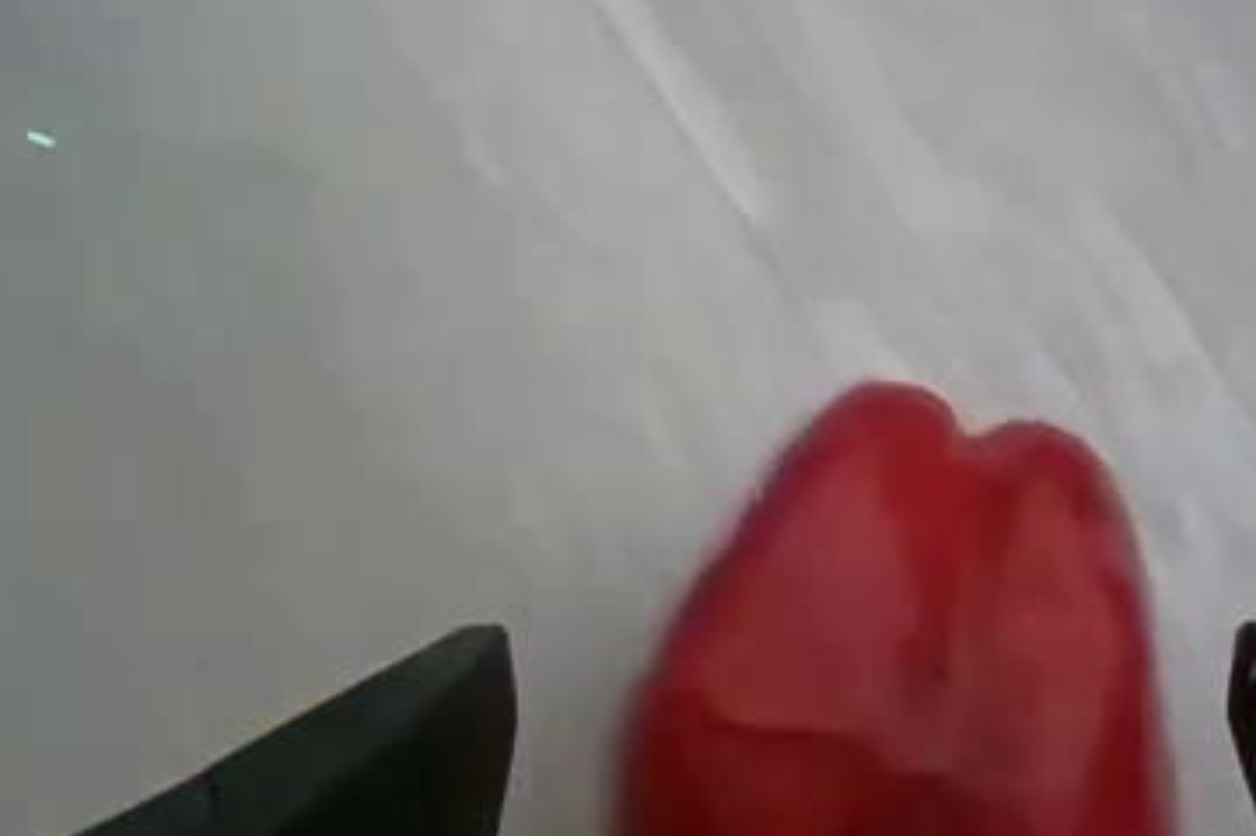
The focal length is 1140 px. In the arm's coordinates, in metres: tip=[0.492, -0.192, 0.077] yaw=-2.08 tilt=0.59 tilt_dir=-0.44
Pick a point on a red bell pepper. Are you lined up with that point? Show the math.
Red bell pepper: at (904, 718)
Going straight down, the gripper lands at: (871, 687)
Offset right in the picture ≈ 0.003 m
Offset up in the picture ≈ -0.004 m
Picture right, in the arm's axes = (cos(yaw), sin(yaw)) = (cos(-2.08), sin(-2.08)) = (-0.487, -0.873)
Picture up, in the arm's axes = (-sin(yaw), cos(yaw)) = (0.873, -0.487)
Move = offset right * picture right + offset up * picture up = 0.003 * (-0.487, -0.873) + (-0.004) * (0.873, -0.487) = (-0.005, -0.001) m
Target = tip + move = (0.492, -0.192) + (-0.005, -0.001) = (0.487, -0.193) m
Length of the move = sqrt((-0.005)^2 + (-0.001)^2) = 0.005 m
Lined up (within 0.02 m)? 0.005 < 0.02, so yes
